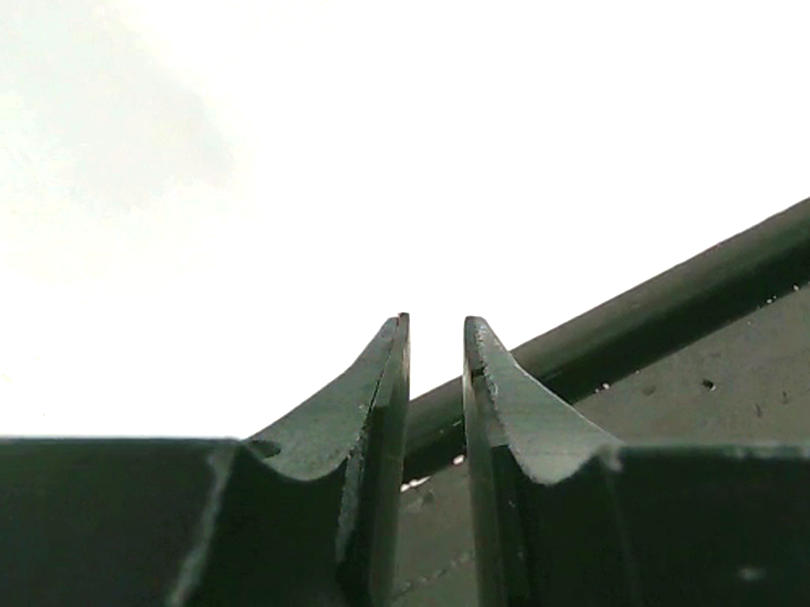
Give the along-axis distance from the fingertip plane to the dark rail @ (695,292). ~90 millimetres
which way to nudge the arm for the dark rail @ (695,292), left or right right
